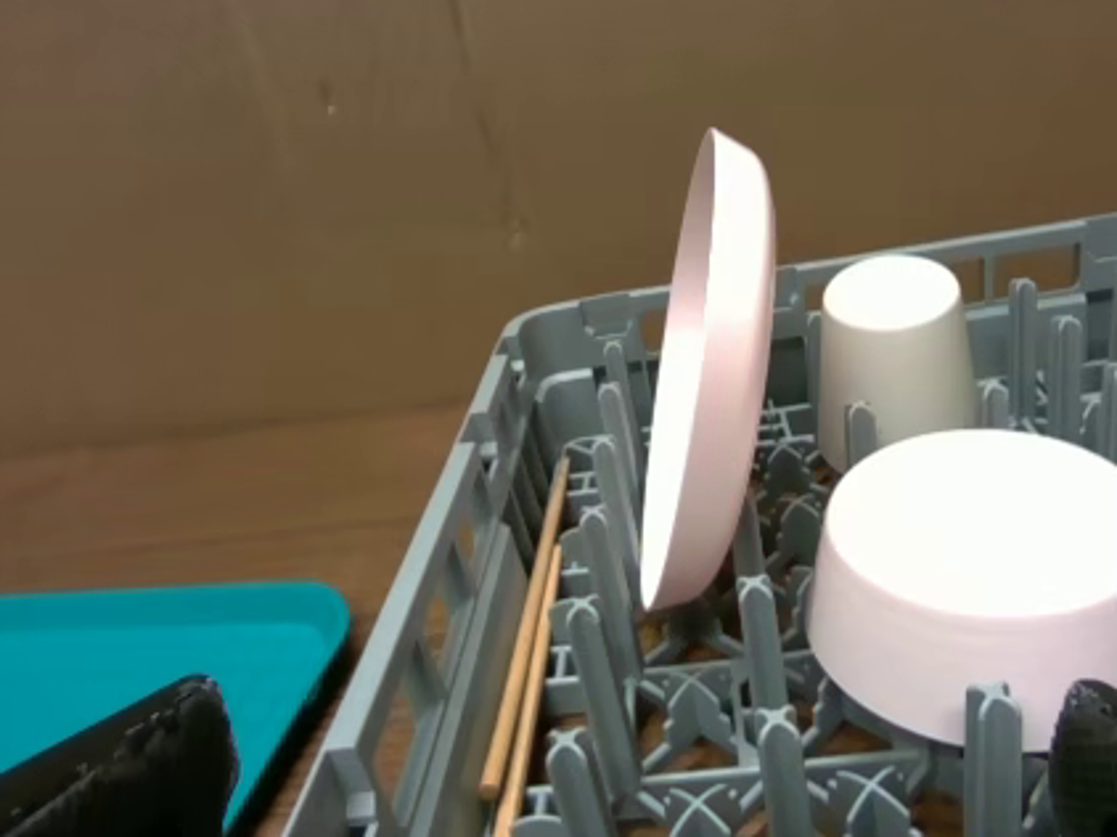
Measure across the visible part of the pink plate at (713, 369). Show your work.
Physical size ≈ 15.1 cm
Edges: (681, 598), (743, 147)
Size in the image = √((743 − 681)² + (598 − 147)²) = 455 px
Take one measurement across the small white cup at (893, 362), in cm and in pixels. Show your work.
Physical size ≈ 6.2 cm
Edges: (821, 362), (970, 362)
Size in the image = 970 − 821 = 149 px
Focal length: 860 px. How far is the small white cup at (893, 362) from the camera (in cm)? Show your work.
Depth = focal length × physical size ÷ size in the image = 860 × 6.2 ÷ 149 = 35.8 cm
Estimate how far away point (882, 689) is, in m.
0.252
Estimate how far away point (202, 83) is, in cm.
56.7
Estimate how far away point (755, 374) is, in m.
0.254
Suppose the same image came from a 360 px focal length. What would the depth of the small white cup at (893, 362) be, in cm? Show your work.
Depth = focal length × physical size ÷ size in the image = 360 × 6.2 ÷ 149 = 15.0 cm
